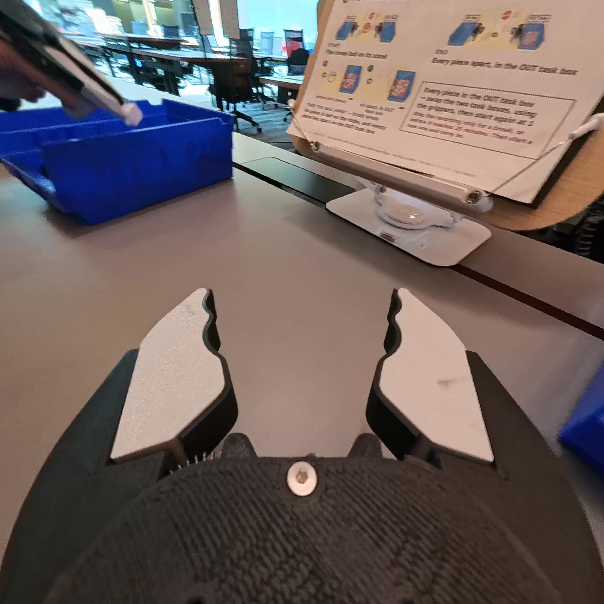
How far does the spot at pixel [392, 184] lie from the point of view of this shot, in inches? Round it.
11
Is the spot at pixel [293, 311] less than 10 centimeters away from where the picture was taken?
No
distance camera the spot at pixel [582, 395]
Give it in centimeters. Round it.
21
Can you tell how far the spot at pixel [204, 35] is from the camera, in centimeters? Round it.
210
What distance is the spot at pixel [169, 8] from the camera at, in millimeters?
4329
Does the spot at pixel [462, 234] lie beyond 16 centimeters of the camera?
Yes
